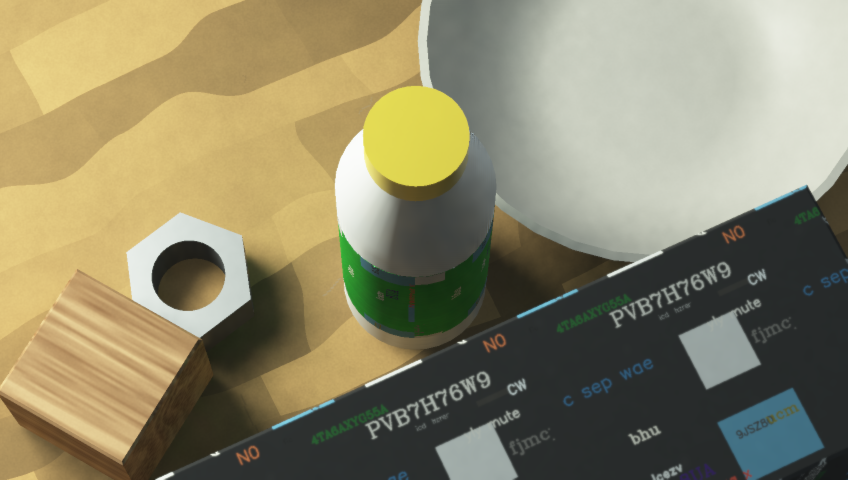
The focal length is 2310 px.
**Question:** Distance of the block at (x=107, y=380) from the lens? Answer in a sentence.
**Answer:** It's roughly 0.723 m from the lens.

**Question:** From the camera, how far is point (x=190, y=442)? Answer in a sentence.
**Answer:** Point (x=190, y=442) sits about 0.765 m away.

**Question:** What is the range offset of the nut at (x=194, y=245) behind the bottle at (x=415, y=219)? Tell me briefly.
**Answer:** by 0.105 m

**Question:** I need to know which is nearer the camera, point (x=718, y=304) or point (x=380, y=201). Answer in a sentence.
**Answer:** Point (x=718, y=304) is nearer.

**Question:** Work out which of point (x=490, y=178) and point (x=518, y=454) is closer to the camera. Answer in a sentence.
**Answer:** Point (x=518, y=454) is the nearer one.

